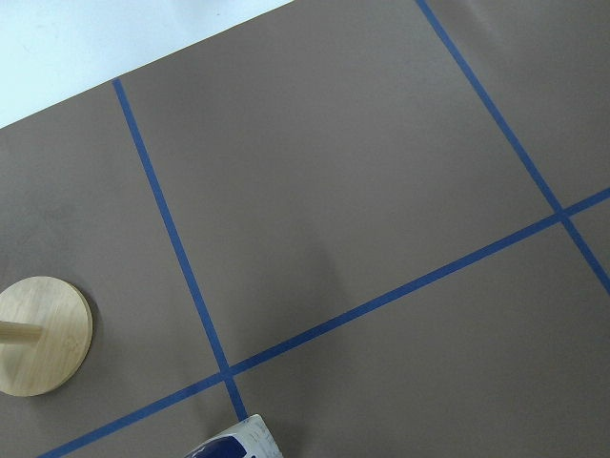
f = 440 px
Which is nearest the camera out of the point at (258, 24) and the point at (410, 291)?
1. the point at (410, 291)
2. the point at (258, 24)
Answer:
1. the point at (410, 291)
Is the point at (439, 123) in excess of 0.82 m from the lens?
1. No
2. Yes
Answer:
1. No
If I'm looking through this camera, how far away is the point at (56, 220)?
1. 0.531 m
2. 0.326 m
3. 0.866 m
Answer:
1. 0.531 m
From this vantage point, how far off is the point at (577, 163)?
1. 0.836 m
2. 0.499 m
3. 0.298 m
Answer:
2. 0.499 m
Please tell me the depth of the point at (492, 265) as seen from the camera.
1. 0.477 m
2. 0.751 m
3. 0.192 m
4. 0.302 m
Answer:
1. 0.477 m
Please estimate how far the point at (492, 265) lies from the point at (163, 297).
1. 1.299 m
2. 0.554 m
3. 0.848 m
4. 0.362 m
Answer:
4. 0.362 m
